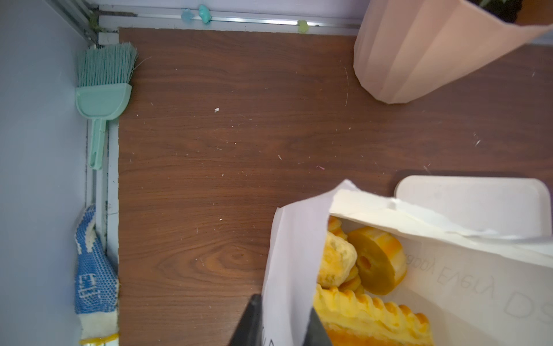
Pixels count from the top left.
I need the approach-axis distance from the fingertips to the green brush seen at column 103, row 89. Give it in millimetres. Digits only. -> 302
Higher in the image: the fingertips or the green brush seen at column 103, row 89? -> the green brush seen at column 103, row 89
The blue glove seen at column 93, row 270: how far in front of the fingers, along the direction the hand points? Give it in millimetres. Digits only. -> 153
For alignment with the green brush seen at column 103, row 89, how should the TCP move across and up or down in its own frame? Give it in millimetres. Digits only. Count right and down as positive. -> -297, -73
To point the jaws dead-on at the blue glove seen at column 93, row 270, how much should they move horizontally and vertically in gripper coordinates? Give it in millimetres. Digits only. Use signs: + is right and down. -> -291, 165
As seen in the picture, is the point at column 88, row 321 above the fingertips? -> no
